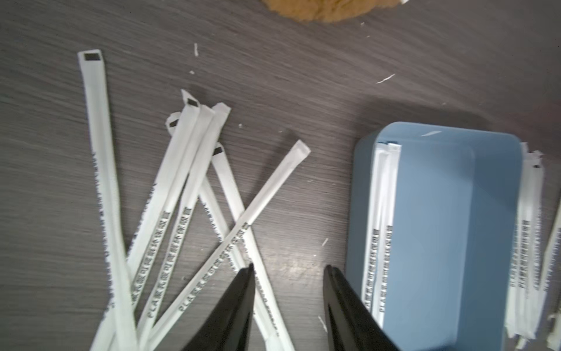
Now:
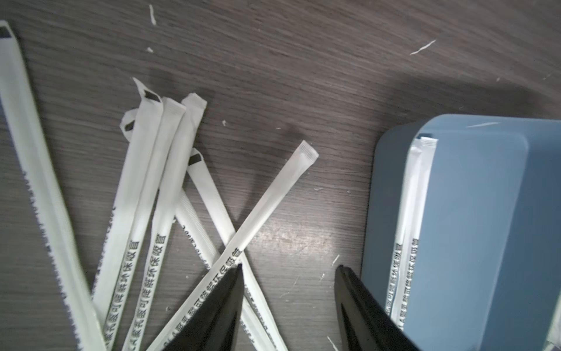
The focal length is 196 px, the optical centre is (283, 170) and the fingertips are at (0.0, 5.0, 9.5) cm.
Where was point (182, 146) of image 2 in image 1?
[210, 139]
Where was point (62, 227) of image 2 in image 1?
[113, 197]
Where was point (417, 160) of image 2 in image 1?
[386, 160]
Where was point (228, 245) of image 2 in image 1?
[238, 221]
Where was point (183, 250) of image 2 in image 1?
[202, 225]
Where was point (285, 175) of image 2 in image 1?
[284, 166]
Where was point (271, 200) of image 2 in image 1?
[273, 186]
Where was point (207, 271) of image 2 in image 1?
[220, 243]
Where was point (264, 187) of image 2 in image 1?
[267, 176]
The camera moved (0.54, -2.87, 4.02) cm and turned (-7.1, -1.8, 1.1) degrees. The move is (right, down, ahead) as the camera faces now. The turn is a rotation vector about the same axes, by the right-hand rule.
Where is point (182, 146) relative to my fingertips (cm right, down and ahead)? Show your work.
Same point in image 1: (210, 139)
Lens distortion: small
Corrected for the turn = (210, 139) rotated by (7.1, 1.8, -1.1) degrees = (214, 115)
Shift in x = 214 - 182 = 32 px
Pixels from centre = 214 - 283 = -69 px
Depth = (focal length · move right - pixels from centre · move ahead) / shift = (196 · 0.54 - (-69) · 4.02) / 32 = (105.84 - (-277.38)) / 32 = 383.22 / 32 = 12.0 cm
Right of the camera = (x - centre x) · depth / focal length = (182 - 283) · 12.0 / 196 = -6.2 cm
Down from the camera = (y - centre y) · depth / focal length = (146 - 170) · 12.0 / 196 = -1.5 cm
Offset = (right, down, depth) - fingertips = (-6.2, -1.5, 12.0) - (0.0, 5.0, 9.5) = (-6.2, -6.5, 2.5) cm
Would the fingertips close on that exact spot? no
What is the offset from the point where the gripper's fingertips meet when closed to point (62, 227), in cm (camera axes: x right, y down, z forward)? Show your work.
Same point in image 1: (113, 197)
Lens distortion: small
Corrected for the turn = (113, 197) rotated by (7.1, 1.8, -1.1) degrees = (125, 175)
Shift in x = 125 - 62 = 63 px
Pixels from centre = 125 - 283 = -158 px
Depth = (focal length · move right - pixels from centre · move ahead) / shift = (196 · 0.54 - (-158) · 4.02) / 63 = (105.84 - (-635.16)) / 63 = 741 / 63 = 11.8 cm
Right of the camera ≈ -13.4 cm
Down from the camera ≈ 3.2 cm
Offset = (right, down, depth) - fingertips = (-13.4, 3.2, 11.8) - (0.0, 5.0, 9.5) = (-13.4, -1.8, 2.3) cm
Would the fingertips close on that exact spot? no
